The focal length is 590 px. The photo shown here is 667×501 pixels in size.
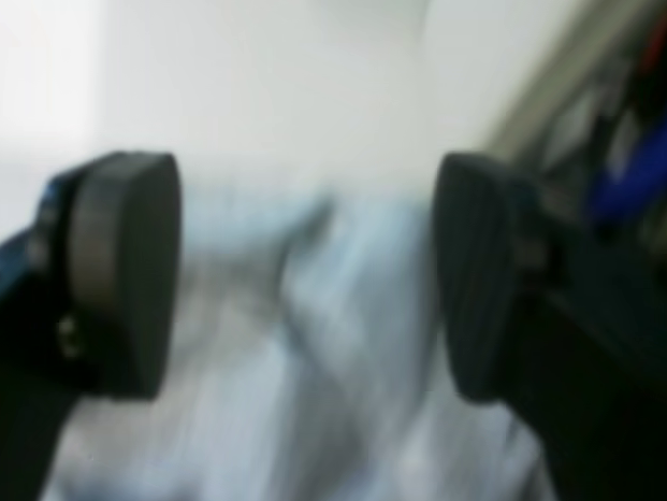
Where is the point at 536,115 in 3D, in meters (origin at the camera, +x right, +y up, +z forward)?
(0.088, 0.059, 0.259)

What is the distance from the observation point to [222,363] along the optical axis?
0.852ft

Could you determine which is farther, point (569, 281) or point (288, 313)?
point (288, 313)

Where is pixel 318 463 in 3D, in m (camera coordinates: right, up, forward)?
(-0.007, -0.090, 0.252)

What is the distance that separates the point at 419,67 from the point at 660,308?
26.9 cm

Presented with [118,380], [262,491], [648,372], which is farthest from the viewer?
[262,491]

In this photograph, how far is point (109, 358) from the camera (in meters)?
0.087

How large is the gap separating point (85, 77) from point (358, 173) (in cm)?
15.1

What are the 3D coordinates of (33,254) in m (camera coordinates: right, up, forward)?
(-0.042, -0.001, 0.080)

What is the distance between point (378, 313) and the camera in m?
0.272

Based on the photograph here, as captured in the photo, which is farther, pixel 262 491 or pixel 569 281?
pixel 262 491

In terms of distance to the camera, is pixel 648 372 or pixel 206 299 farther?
pixel 206 299

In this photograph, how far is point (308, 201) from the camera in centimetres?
28.7

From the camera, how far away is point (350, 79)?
312 mm

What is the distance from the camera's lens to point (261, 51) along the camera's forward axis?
12.28 inches

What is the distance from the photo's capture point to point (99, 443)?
246mm

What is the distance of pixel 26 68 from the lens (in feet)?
0.975

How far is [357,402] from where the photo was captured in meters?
0.259

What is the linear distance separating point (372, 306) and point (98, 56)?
19.4 centimetres

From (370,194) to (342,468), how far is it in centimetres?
12.7

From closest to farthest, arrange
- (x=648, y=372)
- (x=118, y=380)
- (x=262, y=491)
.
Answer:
(x=648, y=372) < (x=118, y=380) < (x=262, y=491)

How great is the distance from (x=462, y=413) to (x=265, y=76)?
192 millimetres

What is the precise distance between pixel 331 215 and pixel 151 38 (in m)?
0.139
